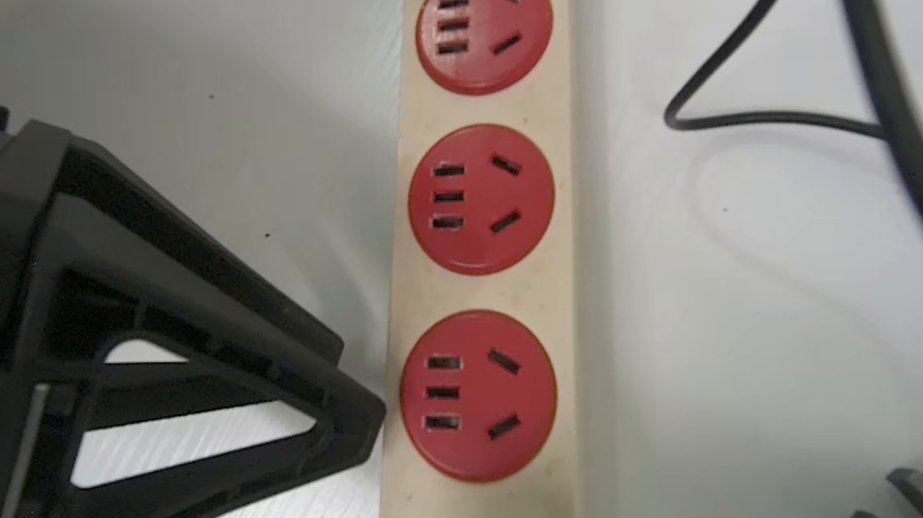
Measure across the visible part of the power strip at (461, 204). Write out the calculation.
Real size ≈ 4.5 cm
Endpoints: (398, 204), (573, 204)
Apparent size = 573 - 398 = 175 px
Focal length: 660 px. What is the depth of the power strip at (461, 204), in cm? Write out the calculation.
Depth = focal length * real size / apparent size = 660 * 4.5 / 175 = 17.0 cm
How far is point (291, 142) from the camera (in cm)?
22.5
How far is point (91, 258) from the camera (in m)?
0.10
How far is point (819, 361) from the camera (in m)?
0.17
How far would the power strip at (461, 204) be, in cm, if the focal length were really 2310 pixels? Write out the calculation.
Depth = focal length * real size / apparent size = 2310 * 4.5 / 175 = 59.4 cm
